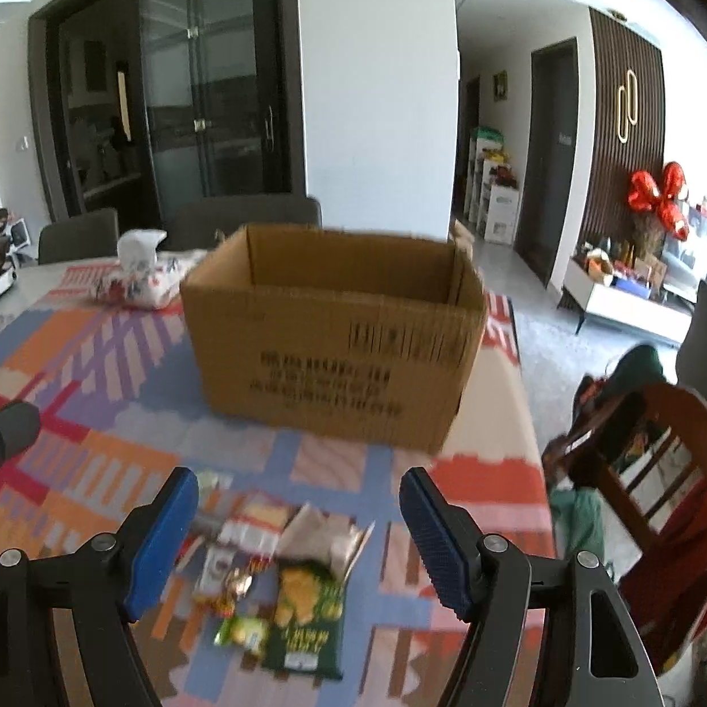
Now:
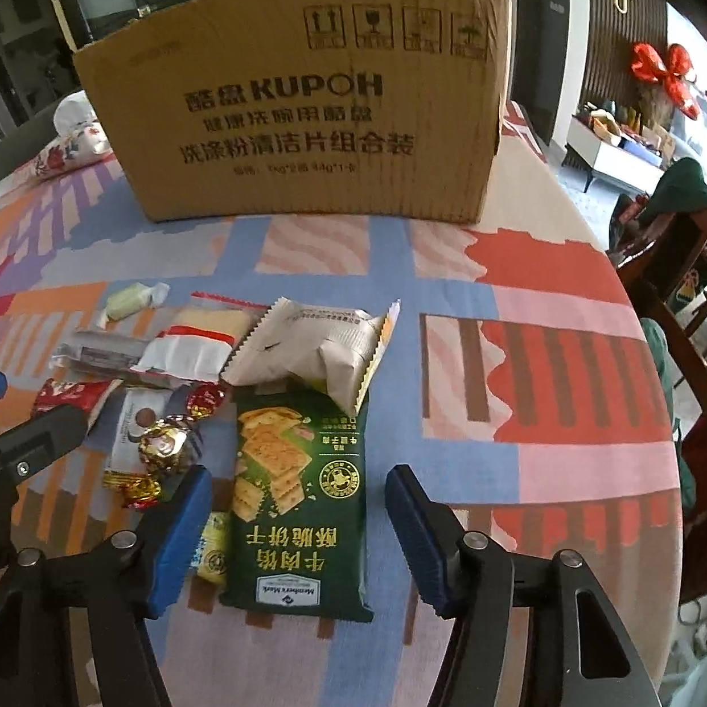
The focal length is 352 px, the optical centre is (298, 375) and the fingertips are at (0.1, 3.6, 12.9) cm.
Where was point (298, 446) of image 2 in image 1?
[312, 592]
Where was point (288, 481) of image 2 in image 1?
[306, 608]
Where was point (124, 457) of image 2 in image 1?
[209, 587]
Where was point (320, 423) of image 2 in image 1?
[324, 582]
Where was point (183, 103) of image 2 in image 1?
[258, 356]
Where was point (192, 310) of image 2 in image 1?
[253, 505]
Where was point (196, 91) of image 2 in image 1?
[269, 352]
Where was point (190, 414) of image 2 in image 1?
[251, 568]
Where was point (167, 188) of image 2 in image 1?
[232, 396]
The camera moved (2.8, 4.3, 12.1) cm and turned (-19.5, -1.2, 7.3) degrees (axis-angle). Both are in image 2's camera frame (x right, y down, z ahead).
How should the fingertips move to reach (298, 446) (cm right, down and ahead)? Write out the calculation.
In image 1: (312, 592)
Lens distortion: too large to triangulate
Depth by eye ≈ 12.4 cm
Right of the camera = (x - centre x) * depth / focal length = (298 - 298) * 12.4 / 352 = 0.0 cm
Down from the camera = (y - centre y) * depth / focal length = (446 - 375) * 12.4 / 352 = 2.5 cm
Offset = (right, down, depth) - fingertips = (0.0, 2.5, 12.4) - (0.1, 3.6, 12.9) = (-0.1, -1.1, -0.5) cm
Would closing now pinch that exact spot? maybe
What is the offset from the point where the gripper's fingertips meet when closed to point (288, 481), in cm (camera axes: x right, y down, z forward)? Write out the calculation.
In image 1: (306, 608)
Lens distortion: too large to triangulate
Depth by eye ≈ 11.8 cm
Right of the camera ≈ -0.3 cm
Down from the camera ≈ 3.7 cm
Offset = (right, down, depth) - fingertips = (-0.3, 3.7, 11.8) - (0.1, 3.6, 12.9) = (-0.4, 0.1, -1.1) cm
Would closing now pinch that exact spot? yes
